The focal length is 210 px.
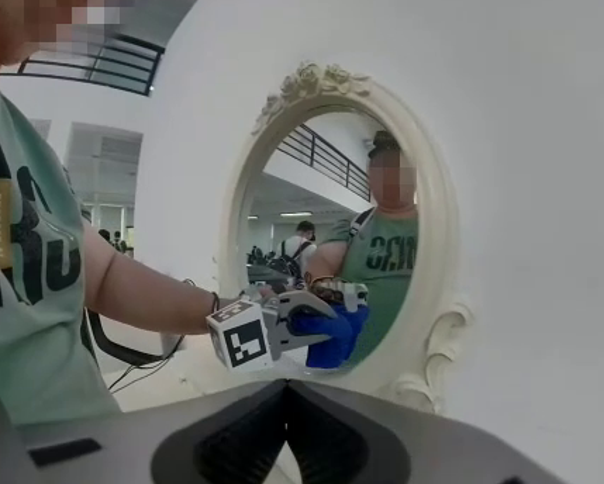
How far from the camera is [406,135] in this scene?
0.287 metres

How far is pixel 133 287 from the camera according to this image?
265mm

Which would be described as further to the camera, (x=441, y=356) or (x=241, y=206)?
(x=241, y=206)

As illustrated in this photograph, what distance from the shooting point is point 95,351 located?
507mm

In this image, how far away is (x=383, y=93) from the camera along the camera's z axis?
0.309m

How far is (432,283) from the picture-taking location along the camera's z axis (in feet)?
0.820

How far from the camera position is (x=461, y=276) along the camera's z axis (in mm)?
232

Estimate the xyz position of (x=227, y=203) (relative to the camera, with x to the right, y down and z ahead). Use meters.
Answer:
(-0.202, -0.109, 0.563)

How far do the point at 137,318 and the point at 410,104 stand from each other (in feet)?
1.751

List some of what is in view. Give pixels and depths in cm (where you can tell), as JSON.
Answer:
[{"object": "mirror", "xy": [325, 185]}, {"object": "cloth", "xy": [338, 335], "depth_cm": 31.8}]

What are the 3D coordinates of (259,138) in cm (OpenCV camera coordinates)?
(-10.0, -25.7, 50.2)

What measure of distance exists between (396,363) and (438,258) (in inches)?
6.35

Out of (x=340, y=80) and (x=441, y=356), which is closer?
(x=441, y=356)

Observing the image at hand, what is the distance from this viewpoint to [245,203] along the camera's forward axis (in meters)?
0.575

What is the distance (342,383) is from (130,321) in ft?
1.243

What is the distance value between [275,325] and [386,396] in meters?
0.209

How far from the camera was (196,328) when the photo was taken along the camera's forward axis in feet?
0.984

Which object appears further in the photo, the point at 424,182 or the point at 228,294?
the point at 228,294
